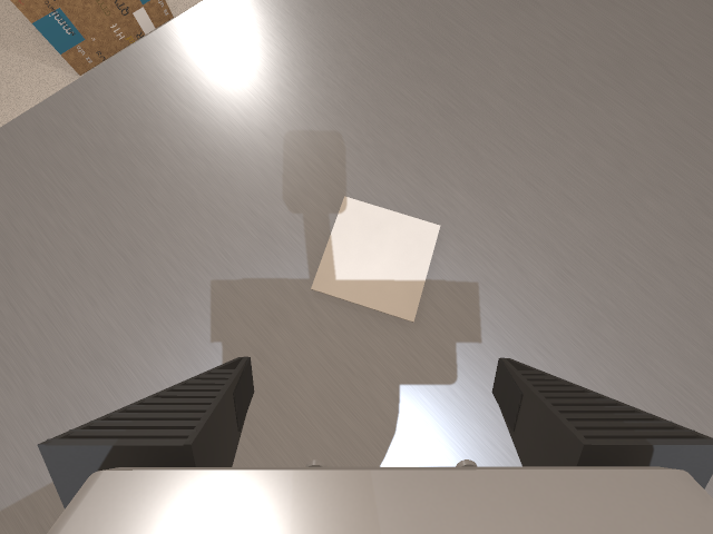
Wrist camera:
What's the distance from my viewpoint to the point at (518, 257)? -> 29.2 centimetres
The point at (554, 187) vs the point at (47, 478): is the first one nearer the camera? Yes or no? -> no
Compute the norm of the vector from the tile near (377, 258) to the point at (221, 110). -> 19.5 centimetres
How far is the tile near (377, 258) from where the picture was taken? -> 28.5 centimetres
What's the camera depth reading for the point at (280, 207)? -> 29.8 centimetres
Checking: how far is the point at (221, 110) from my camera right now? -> 32.1 centimetres
